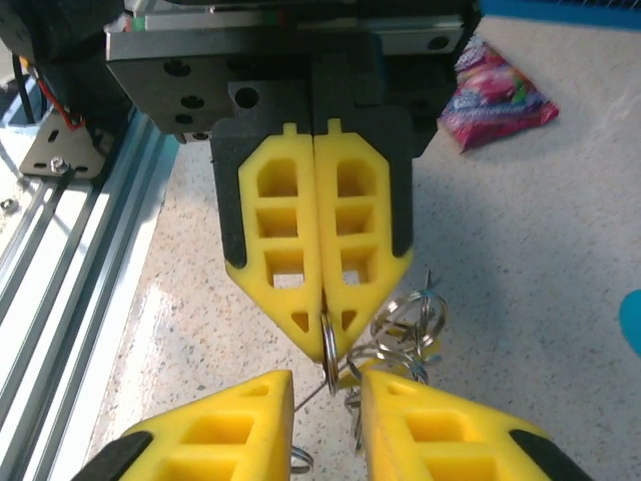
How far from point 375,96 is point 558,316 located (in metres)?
0.290

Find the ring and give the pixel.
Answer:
(329,346)

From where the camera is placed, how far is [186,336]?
0.280 m

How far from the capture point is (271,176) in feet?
0.345

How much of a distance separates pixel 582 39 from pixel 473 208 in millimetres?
362

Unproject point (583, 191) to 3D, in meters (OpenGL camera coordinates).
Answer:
(0.257, 0.052, -0.382)

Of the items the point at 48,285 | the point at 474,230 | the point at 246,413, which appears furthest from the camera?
the point at 474,230

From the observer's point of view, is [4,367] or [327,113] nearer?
[327,113]

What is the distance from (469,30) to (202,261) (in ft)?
0.827

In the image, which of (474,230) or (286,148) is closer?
(286,148)

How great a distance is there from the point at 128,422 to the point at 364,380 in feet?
0.745

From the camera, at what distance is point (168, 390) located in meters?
0.261

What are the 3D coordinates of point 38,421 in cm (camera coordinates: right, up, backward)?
(-18.1, -11.3, -24.8)

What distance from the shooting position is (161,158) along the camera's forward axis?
0.374 metres

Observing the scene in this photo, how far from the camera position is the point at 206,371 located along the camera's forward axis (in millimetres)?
269

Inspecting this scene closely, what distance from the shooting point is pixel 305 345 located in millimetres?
107

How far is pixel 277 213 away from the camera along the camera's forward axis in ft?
0.340

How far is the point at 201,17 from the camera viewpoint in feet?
0.333
